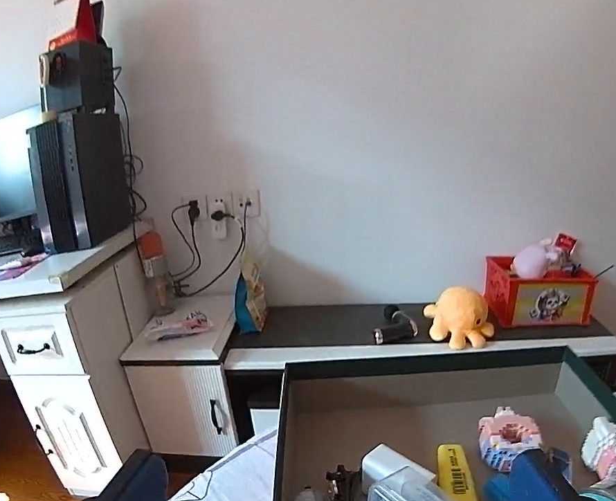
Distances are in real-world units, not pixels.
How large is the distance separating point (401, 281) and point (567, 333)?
0.564 meters

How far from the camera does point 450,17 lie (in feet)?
3.779

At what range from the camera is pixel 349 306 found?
4.505 ft

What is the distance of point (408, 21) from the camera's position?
1166mm

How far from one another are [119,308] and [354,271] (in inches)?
28.95

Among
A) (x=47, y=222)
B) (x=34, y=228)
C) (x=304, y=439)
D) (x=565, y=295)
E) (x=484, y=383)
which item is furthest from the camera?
(x=34, y=228)

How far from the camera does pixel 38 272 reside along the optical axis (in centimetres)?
90.4

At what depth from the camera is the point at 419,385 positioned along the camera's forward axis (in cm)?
36.9

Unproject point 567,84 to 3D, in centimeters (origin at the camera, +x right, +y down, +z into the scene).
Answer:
(84.0, -60.3, 116.8)

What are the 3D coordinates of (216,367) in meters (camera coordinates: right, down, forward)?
(-0.239, 0.293, 1.049)

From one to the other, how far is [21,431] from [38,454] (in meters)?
0.214

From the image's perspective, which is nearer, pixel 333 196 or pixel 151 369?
pixel 151 369

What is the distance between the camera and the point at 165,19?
3.909 ft

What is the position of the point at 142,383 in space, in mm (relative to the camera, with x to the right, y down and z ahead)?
(-467, 352, 1086)

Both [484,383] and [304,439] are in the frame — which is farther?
[484,383]

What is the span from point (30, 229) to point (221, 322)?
0.797 meters

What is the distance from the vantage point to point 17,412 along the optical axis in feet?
4.819

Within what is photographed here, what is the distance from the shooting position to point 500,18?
1.135m

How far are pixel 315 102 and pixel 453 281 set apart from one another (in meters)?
0.730

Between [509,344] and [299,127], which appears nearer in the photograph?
[509,344]

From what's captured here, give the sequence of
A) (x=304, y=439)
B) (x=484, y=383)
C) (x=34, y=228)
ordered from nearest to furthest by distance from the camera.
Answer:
(x=304, y=439)
(x=484, y=383)
(x=34, y=228)

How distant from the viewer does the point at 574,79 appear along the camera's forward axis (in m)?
1.160

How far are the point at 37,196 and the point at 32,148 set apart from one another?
0.134 meters
